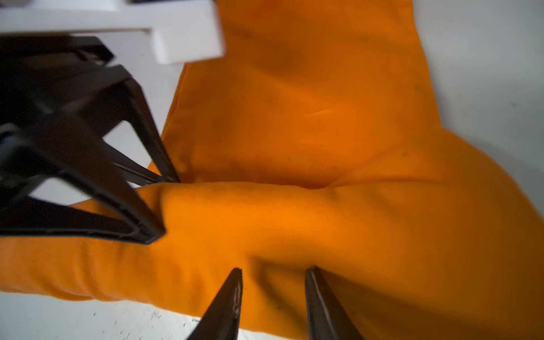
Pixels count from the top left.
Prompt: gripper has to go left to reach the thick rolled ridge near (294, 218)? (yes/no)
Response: no

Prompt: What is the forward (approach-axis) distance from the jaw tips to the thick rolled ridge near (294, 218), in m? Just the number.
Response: 0.018

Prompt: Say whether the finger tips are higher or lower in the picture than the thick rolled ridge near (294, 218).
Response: lower

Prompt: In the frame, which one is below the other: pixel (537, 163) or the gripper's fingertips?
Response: the gripper's fingertips

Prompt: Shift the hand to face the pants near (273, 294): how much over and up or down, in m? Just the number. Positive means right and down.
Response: +0.000, +0.012

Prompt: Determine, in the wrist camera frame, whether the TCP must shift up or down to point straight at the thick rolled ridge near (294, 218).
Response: up

